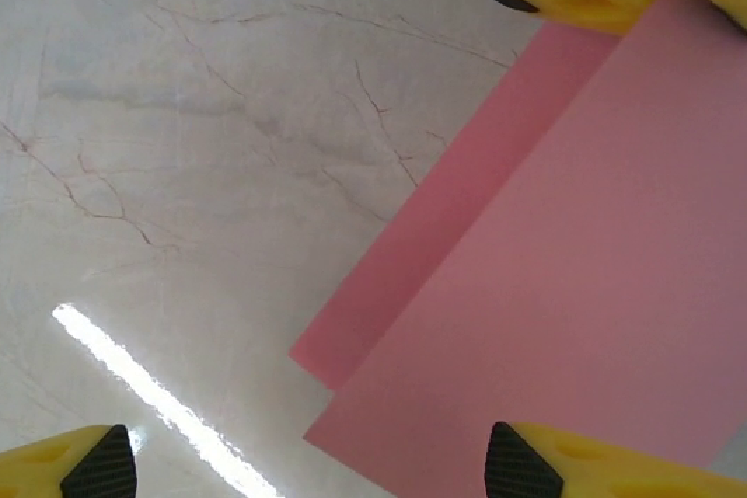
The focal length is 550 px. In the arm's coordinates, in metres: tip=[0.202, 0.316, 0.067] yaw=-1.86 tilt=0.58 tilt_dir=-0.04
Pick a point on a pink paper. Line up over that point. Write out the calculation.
Pink paper: pixel (592, 306)
Where the gripper would land: (311, 449)
Offset right in the picture ~ 0.049 m
Offset up in the picture ~ 0.024 m
Picture right, in the arm's axes = (cos(yaw), sin(yaw)) = (cos(-1.86), sin(-1.86)) = (-0.285, -0.958)
Picture up, in the arm's axes = (-sin(yaw), cos(yaw)) = (0.958, -0.285)
Move = offset right * picture right + offset up * picture up = 0.049 * (-0.285, -0.958) + 0.024 * (0.958, -0.285) = (0.009, -0.054) m
Goal = tip + move = (0.202, 0.316) + (0.009, -0.054) = (0.211, 0.262) m
Length of the move = sqrt(0.009**2 + (-0.054)**2) = 0.055 m
Lined up to begin with (within 0.02 m)? 0.055 >= 0.02, so no
